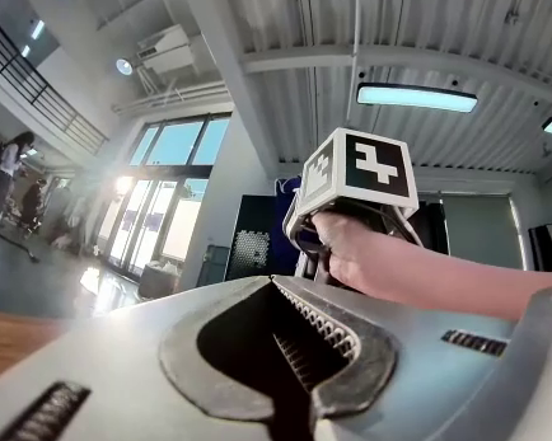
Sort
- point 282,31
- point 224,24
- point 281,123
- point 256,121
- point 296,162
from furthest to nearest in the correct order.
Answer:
point 296,162 > point 281,123 > point 256,121 > point 282,31 > point 224,24

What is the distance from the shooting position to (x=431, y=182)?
2.83 meters

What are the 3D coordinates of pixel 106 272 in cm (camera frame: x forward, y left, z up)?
(368.8, 393.5, -139.8)

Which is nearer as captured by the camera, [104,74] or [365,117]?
[365,117]

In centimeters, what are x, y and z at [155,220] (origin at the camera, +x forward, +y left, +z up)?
(399.7, 272.3, -7.9)

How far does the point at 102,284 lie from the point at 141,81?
603.3cm

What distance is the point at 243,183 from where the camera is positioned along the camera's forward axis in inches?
133.41

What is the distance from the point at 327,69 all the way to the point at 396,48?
0.69m

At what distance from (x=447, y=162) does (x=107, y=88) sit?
29.801ft

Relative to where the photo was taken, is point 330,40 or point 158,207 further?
point 158,207

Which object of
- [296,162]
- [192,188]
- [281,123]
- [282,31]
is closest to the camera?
[282,31]

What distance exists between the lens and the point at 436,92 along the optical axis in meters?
1.18

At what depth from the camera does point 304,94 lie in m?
1.87

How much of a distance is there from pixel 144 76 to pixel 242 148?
431.2 centimetres

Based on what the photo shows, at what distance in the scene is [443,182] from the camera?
278.2cm

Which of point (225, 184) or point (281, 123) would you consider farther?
point (225, 184)

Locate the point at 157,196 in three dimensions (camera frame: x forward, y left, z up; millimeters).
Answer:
(4216, 2886, 504)

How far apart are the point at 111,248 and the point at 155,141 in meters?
3.30

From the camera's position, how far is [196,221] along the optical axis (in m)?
3.33

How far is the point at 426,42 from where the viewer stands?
1.00 m

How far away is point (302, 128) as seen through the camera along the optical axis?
243.9 centimetres

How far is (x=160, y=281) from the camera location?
2971 mm

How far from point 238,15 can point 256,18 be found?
161mm
